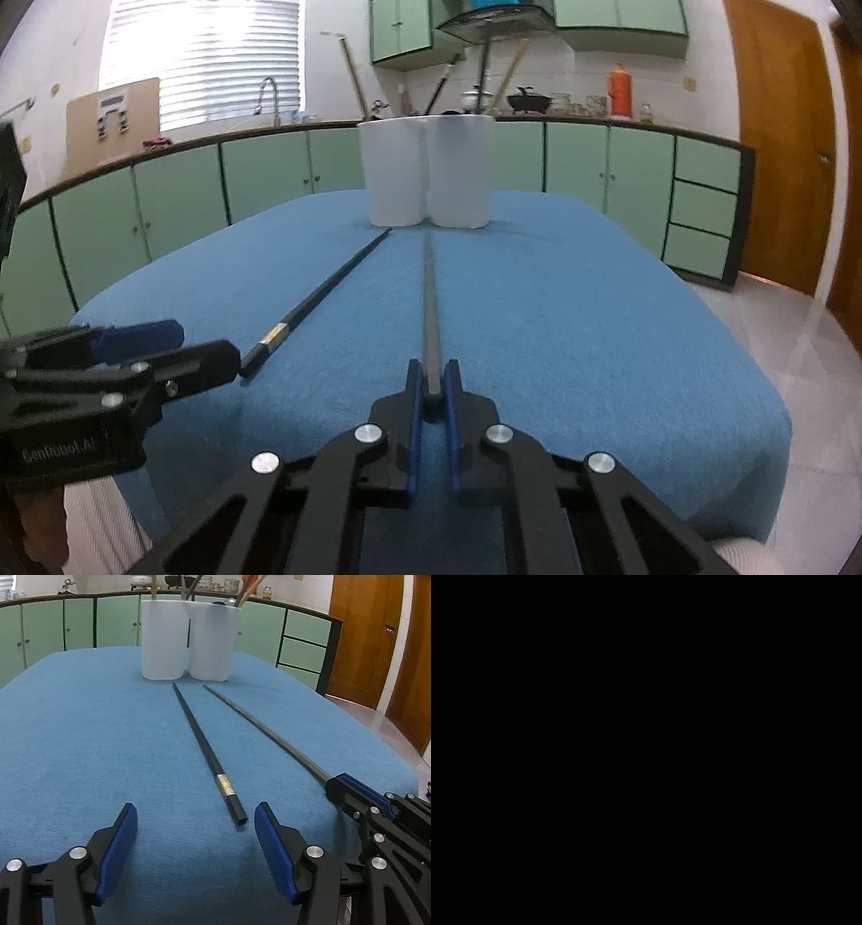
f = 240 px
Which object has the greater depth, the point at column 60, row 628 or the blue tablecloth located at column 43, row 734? The point at column 60, row 628.
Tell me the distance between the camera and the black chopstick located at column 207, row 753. 18.6 cm.
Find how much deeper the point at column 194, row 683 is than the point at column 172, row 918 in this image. 25.2 cm.
